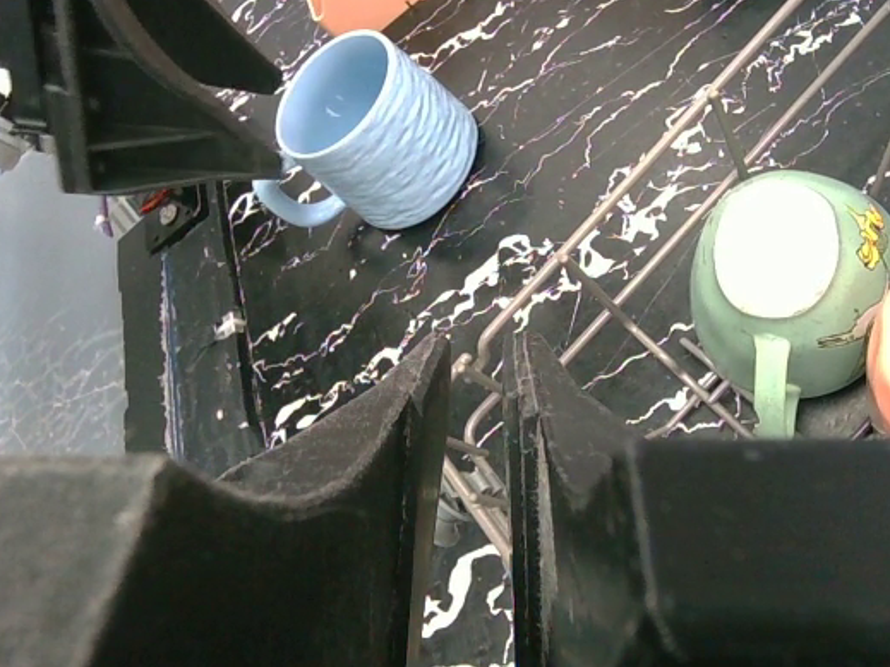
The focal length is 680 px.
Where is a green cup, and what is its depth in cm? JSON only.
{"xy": [799, 254], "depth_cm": 23.1}
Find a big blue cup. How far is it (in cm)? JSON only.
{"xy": [384, 138], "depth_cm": 38.4}
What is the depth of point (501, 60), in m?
0.463
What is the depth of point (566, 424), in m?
0.090
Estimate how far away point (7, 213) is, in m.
0.790
